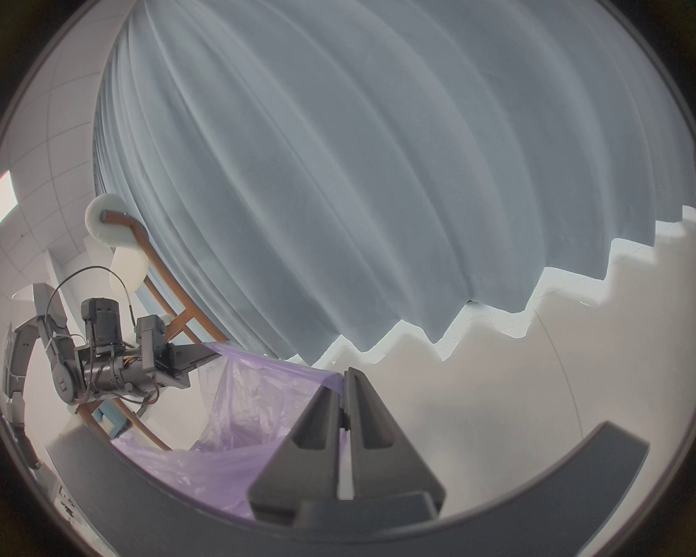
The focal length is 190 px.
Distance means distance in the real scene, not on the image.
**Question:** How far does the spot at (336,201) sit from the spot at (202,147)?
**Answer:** 45.8 cm

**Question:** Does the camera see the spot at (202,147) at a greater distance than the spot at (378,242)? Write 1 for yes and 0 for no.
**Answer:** 1

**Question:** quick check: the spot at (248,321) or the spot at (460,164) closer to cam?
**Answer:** The spot at (460,164)

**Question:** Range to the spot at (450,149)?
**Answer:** 21.8 cm

